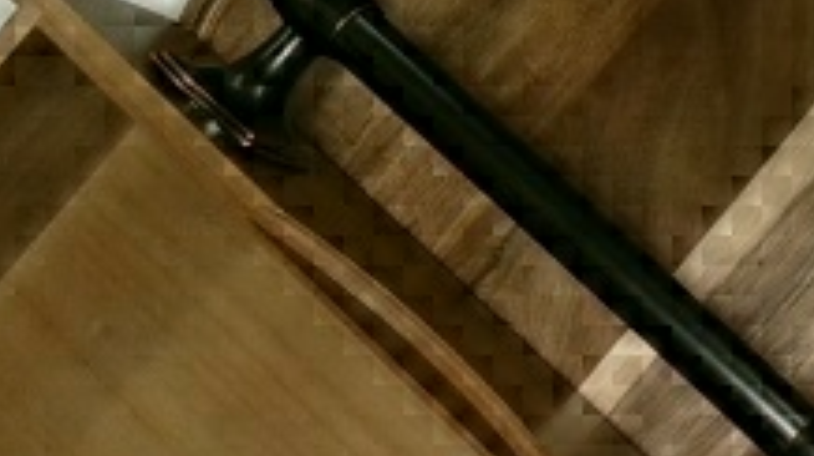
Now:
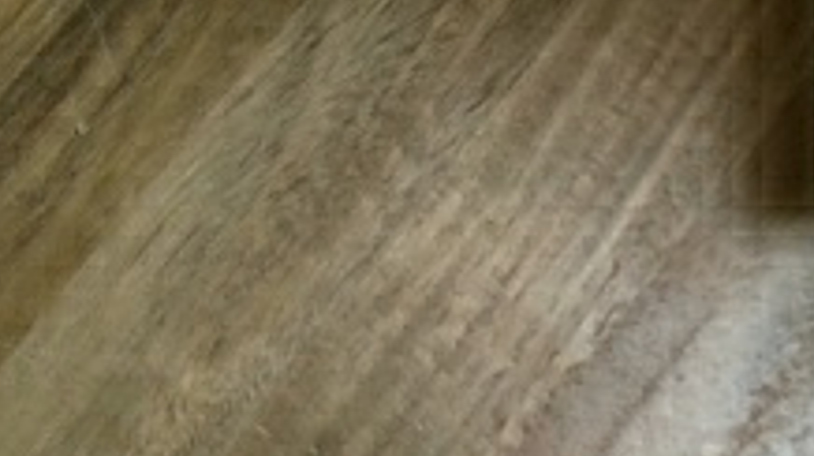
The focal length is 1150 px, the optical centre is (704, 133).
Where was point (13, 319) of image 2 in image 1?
out of view
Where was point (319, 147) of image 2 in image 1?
out of view
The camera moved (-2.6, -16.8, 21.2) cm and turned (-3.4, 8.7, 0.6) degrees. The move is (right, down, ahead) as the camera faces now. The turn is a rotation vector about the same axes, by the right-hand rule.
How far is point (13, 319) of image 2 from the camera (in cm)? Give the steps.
In image 1: out of view, so can't triangulate
Depth by eye ≈ 22.6 cm
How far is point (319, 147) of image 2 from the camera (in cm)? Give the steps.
In image 1: out of view, so can't triangulate
Depth by eye ≈ 23.0 cm
